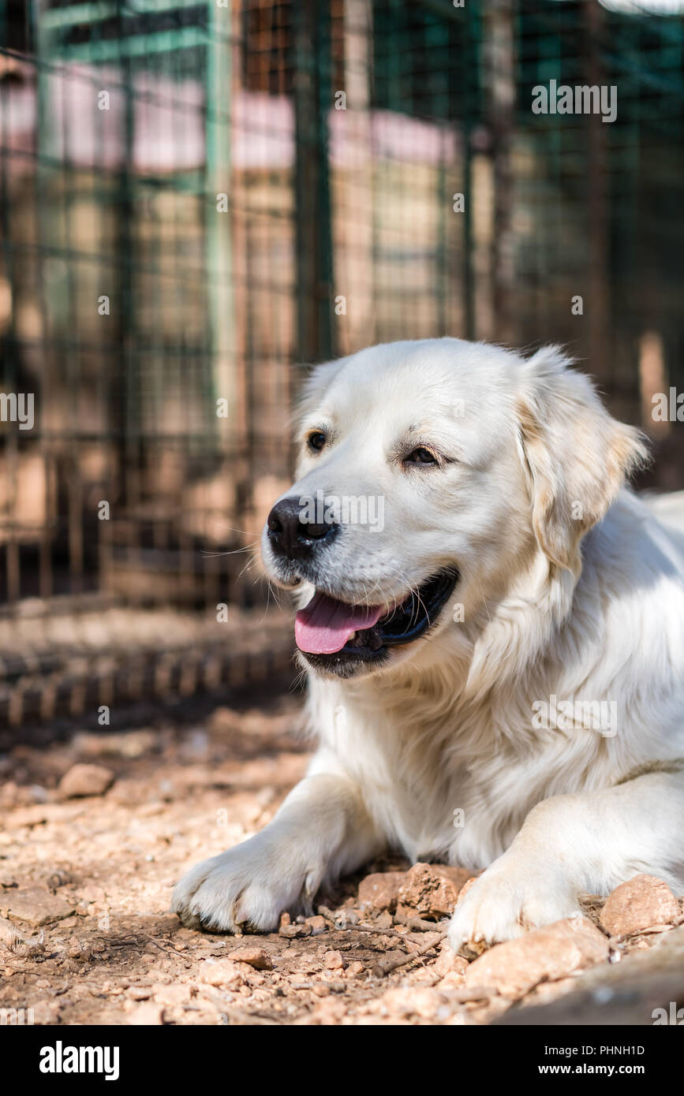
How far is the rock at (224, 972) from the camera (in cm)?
202.0
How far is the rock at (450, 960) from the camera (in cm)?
204.3
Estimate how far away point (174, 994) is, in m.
1.943
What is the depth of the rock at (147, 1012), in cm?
184.3
